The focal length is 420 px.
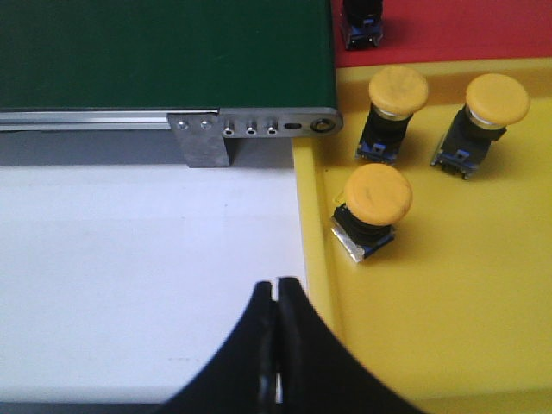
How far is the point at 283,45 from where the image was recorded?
0.296 meters

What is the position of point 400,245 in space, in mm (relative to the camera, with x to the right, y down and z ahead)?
(91, 34, 303)

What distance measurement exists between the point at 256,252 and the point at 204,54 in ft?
0.467

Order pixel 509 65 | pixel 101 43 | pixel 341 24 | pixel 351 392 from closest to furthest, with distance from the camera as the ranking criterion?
pixel 351 392
pixel 101 43
pixel 509 65
pixel 341 24

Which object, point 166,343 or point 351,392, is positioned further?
point 166,343

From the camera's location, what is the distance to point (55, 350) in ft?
0.918

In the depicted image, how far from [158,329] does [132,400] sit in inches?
1.71

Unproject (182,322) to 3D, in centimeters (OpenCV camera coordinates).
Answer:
(-6.1, 8.4, 28.5)

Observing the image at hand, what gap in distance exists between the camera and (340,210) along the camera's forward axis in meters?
0.279

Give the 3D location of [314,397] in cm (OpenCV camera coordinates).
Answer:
(0.6, 3.0, 6.3)

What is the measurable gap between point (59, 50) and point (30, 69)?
2.3 centimetres

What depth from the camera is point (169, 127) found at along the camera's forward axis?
28.8 centimetres

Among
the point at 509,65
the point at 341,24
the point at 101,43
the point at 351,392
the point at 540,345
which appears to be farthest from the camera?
the point at 341,24

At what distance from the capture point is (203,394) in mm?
65

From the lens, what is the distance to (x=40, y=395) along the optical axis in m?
0.269

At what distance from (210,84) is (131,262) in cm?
13.7

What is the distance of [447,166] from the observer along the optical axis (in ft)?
1.045

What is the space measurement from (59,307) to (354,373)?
0.276m

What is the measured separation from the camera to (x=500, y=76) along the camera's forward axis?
0.269 meters

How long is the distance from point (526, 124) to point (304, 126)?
193 mm

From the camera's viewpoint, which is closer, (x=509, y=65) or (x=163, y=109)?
(x=163, y=109)

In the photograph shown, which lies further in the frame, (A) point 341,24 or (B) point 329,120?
(A) point 341,24

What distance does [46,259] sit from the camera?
0.307 meters
